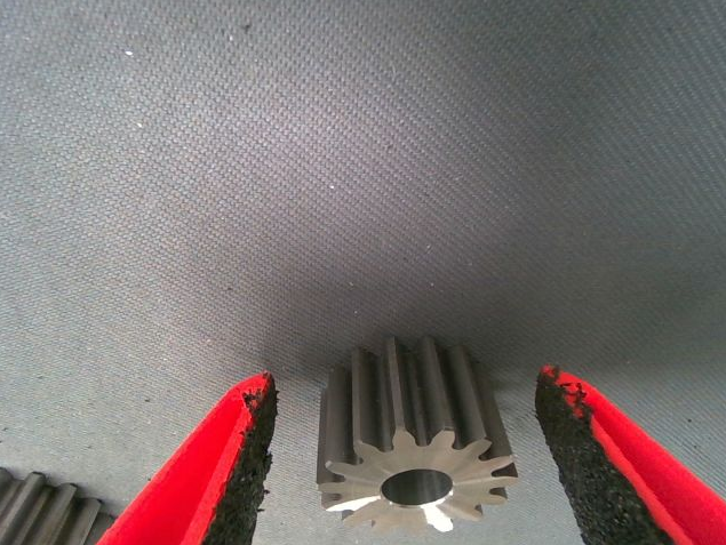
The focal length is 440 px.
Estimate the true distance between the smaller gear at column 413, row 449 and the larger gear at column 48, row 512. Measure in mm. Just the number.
111
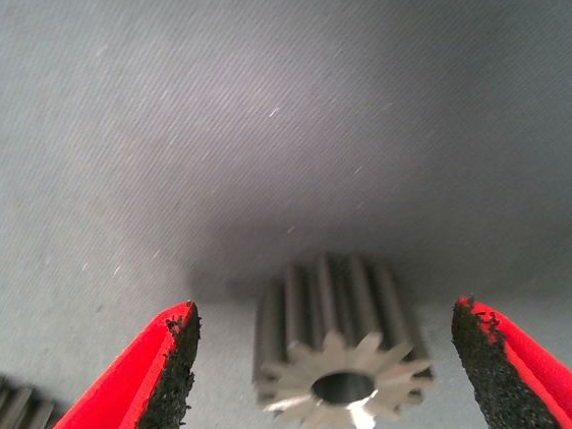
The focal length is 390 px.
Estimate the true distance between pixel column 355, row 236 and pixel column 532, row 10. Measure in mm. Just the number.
57
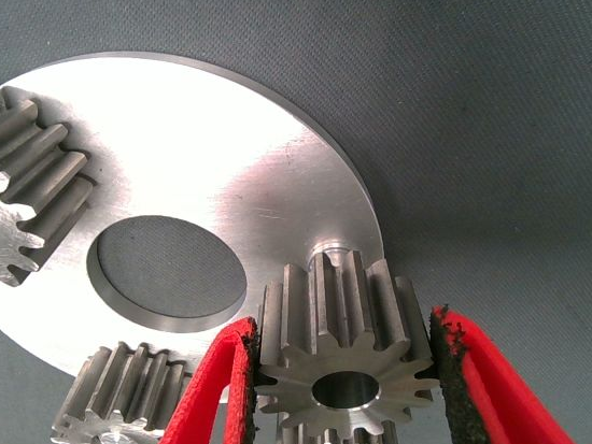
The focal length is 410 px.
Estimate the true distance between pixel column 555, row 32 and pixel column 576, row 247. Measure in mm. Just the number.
71
